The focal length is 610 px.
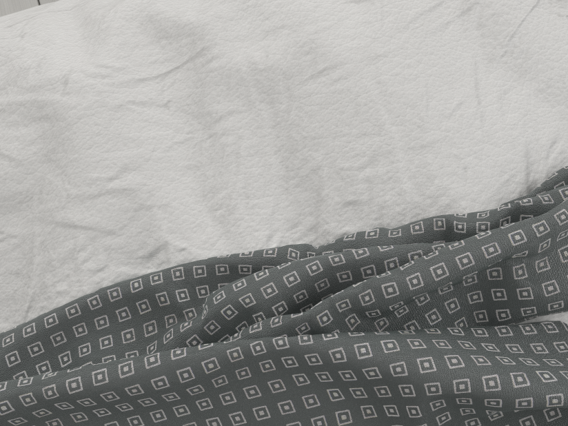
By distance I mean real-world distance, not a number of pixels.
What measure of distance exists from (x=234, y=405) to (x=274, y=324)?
82 mm

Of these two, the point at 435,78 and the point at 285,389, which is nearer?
the point at 285,389

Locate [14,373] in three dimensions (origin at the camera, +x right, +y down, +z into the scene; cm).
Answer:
(-26, 15, 59)

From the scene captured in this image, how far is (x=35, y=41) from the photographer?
73 centimetres

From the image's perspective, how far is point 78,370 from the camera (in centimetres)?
53

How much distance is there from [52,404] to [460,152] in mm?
439

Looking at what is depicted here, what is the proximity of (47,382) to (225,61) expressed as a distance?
0.36m

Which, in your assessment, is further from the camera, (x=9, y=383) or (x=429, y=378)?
(x=9, y=383)

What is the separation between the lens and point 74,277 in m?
0.62

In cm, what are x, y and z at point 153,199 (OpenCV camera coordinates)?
(-13, -1, 63)

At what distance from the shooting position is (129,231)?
2.07ft

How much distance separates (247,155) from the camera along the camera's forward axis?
0.64 m

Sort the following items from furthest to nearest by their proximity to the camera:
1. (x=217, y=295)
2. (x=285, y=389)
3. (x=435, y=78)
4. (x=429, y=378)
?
(x=435, y=78) > (x=217, y=295) > (x=285, y=389) > (x=429, y=378)

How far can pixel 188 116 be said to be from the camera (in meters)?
0.67

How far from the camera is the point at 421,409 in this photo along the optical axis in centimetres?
49

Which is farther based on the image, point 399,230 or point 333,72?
point 333,72

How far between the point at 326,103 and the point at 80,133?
261 millimetres

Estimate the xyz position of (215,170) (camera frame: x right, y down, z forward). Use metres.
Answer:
(-0.07, -0.04, 0.65)

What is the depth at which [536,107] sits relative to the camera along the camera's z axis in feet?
2.06

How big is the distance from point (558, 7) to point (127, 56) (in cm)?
48

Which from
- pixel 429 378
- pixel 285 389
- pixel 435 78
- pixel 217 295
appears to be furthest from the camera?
pixel 435 78

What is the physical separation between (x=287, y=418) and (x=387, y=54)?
1.22ft

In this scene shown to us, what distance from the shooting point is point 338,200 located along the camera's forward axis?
610mm
